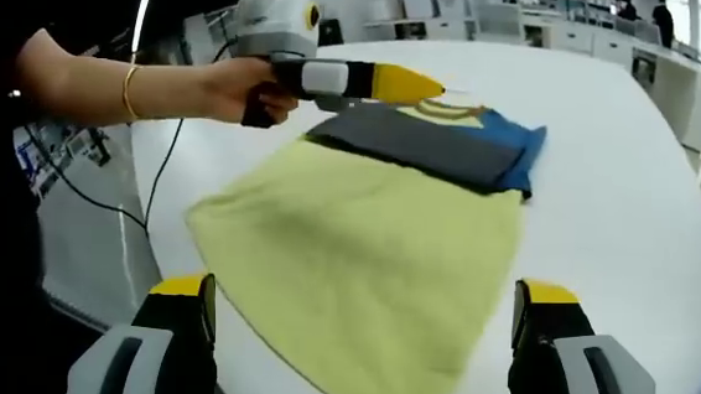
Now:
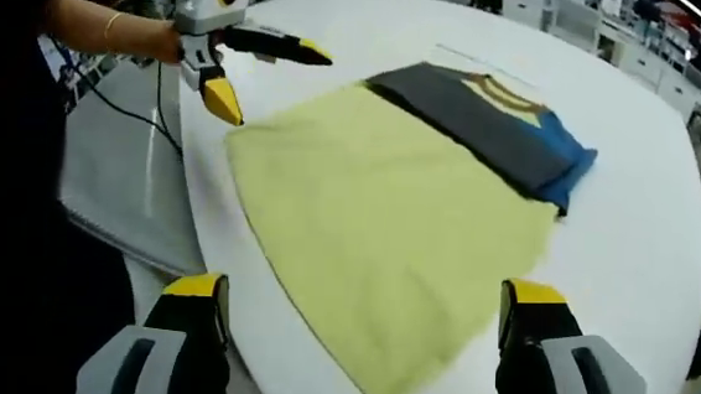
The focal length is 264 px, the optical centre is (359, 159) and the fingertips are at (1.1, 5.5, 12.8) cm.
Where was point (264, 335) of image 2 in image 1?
[259, 391]
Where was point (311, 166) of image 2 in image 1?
[270, 225]
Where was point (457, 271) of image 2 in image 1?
[437, 283]
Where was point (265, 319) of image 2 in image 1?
[257, 376]
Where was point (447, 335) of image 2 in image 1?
[445, 346]
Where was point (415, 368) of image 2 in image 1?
[422, 389]
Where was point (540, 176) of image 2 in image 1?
[494, 170]
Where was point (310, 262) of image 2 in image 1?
[288, 314]
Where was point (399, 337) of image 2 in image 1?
[397, 363]
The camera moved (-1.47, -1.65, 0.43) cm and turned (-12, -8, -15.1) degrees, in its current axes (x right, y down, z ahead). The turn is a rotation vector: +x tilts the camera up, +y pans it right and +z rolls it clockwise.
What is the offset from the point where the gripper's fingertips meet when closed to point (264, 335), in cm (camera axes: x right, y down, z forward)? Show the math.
Same point in image 1: (259, 391)
Lens distortion: too large to triangulate
Depth: about 15.6 cm
Right of the camera: about -7.1 cm
Down from the camera: about 13.2 cm
From the fingertips = (right, down, depth) - fingertips = (-7.1, 13.2, 15.6) - (1.1, 5.5, 12.8) = (-8.2, 7.7, 2.8) cm
If I closed now, would that point be between the fingertips? no
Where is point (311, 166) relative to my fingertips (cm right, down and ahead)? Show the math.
Same point in image 1: (270, 225)
Lens distortion: too large to triangulate
Depth: about 28.8 cm
Right of the camera = (x - centre x) * depth / focal length = (311 - 359) * 28.8 / 264 = -5.2 cm
Down from the camera = (y - centre y) * depth / focal length = (166 - 159) * 28.8 / 264 = 0.8 cm
From the fingertips = (right, down, depth) - fingertips = (-5.2, 0.8, 28.8) - (1.1, 5.5, 12.8) = (-6.3, -4.7, 16.0) cm
If I closed now, would that point be between the fingertips? no
